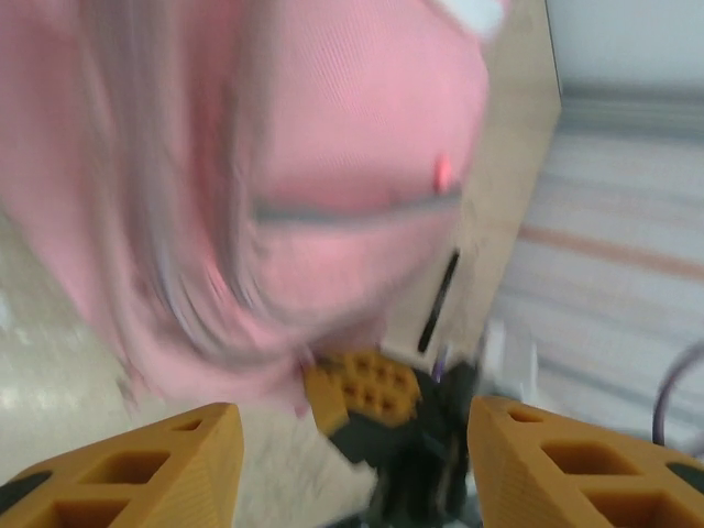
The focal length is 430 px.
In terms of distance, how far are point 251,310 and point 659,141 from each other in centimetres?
85.2

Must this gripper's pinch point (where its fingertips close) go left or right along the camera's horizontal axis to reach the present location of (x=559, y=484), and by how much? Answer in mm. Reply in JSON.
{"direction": "right", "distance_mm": 29}

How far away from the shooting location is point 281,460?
36.3cm

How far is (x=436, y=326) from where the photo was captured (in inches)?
22.32

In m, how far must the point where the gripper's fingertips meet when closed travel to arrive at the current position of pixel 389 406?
0.16

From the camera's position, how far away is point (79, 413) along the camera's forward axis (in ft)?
0.69

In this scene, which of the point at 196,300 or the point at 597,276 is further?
the point at 597,276

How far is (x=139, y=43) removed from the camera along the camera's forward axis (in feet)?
0.45

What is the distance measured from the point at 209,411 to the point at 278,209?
96mm

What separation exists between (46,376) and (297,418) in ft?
0.70

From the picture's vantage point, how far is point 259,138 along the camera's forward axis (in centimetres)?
15.3

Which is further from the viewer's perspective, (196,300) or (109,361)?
(109,361)

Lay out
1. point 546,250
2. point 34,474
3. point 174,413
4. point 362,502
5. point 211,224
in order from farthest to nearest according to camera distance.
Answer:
1. point 546,250
2. point 362,502
3. point 174,413
4. point 211,224
5. point 34,474

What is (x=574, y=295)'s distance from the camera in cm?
76.0

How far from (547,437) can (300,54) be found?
0.466 ft

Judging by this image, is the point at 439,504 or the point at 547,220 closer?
the point at 439,504

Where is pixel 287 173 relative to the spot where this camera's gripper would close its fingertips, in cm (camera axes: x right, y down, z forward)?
(-2.4, -6.8, 7.2)

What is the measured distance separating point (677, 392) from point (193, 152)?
79.2 cm

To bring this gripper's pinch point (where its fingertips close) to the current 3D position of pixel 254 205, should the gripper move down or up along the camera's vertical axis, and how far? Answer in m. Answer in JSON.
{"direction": "up", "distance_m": 0.055}

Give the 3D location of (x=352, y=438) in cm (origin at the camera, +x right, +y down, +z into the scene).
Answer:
(0.3, 10.3, 24.9)

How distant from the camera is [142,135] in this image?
149 millimetres

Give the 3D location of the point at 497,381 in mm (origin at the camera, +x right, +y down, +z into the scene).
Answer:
(69, 55, 197)

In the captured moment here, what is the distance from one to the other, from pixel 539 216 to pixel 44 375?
0.82 meters

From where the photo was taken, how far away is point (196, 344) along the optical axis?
188 millimetres

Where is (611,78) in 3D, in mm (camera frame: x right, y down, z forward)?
(482, -334, 776)

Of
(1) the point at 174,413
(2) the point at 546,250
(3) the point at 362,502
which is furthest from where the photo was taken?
(2) the point at 546,250

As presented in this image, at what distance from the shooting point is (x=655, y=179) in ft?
2.43
